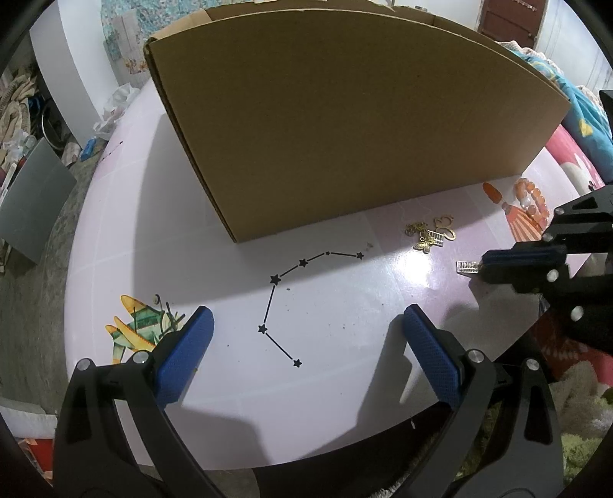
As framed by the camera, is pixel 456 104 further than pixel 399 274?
No

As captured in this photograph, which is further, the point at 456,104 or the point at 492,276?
the point at 492,276

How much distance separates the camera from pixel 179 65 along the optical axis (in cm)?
4.2

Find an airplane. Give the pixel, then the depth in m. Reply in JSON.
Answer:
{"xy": [138, 326], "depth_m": 0.107}

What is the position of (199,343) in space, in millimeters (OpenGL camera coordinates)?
(-49, -45, -90)

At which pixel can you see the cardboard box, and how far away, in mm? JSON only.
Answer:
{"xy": [344, 115], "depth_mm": 74}

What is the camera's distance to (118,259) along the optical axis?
0.414 ft

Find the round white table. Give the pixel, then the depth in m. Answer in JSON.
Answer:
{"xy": [344, 383], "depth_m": 0.100}

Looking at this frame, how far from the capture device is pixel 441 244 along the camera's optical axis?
0.134 m

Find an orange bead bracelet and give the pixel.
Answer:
[531, 201]

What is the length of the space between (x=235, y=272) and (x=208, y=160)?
0.223 feet

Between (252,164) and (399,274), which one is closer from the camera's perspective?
(252,164)

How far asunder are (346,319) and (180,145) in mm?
196

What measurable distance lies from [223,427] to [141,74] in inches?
22.39

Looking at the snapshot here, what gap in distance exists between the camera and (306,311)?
11.7 cm

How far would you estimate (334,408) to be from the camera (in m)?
0.094

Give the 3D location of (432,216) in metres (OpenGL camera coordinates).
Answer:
(0.084, 0.019, -0.144)

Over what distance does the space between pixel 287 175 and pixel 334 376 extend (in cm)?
9.6

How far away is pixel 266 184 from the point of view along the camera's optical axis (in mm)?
97

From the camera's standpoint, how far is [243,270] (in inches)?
4.97

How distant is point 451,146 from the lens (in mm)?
104
